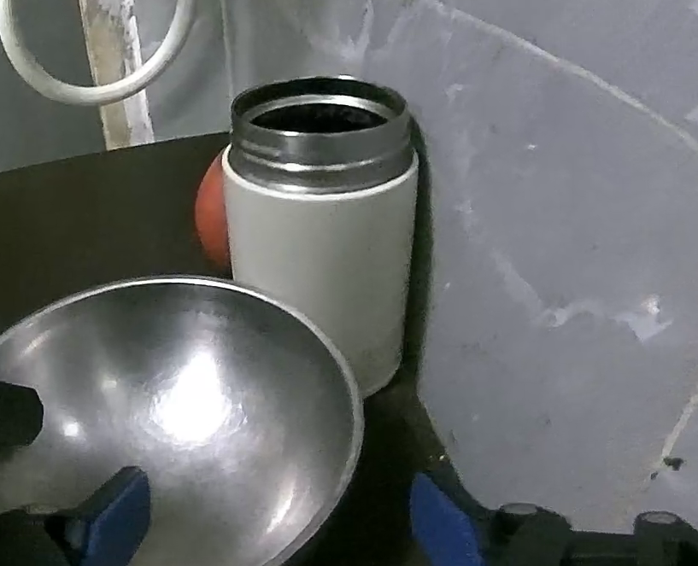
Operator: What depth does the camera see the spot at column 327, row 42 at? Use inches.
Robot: 11.2
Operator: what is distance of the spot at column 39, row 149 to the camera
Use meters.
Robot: 0.976
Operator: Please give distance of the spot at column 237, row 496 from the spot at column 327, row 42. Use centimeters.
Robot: 20.9
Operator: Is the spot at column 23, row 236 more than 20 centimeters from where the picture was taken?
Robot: yep
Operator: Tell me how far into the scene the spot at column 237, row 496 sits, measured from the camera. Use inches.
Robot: 6.6
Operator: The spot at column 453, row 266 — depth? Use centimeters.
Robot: 20.0
